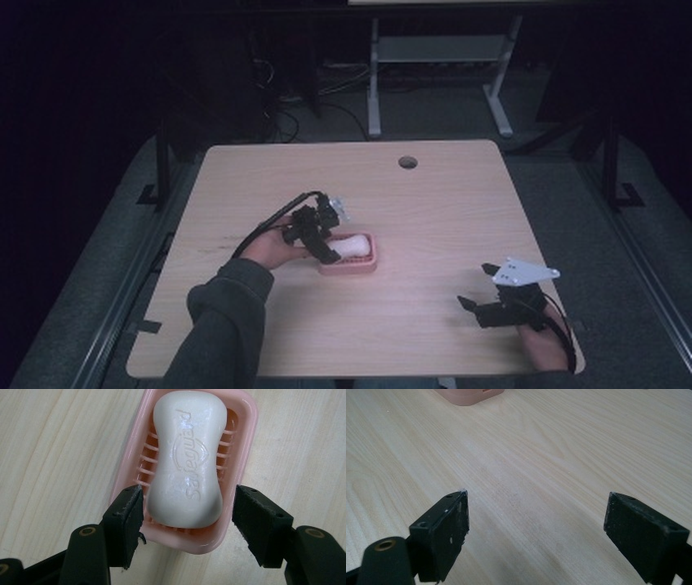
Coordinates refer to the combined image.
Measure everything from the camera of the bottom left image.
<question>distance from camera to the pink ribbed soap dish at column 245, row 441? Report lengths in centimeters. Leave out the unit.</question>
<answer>12</answer>
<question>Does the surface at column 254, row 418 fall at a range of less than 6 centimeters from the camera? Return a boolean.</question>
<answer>false</answer>
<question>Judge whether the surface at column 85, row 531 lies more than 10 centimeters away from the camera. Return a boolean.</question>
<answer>false</answer>
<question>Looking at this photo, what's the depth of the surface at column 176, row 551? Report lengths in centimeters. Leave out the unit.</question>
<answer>15</answer>
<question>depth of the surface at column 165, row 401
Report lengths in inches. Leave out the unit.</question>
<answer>4</answer>
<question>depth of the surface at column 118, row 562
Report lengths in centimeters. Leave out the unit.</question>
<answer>7</answer>
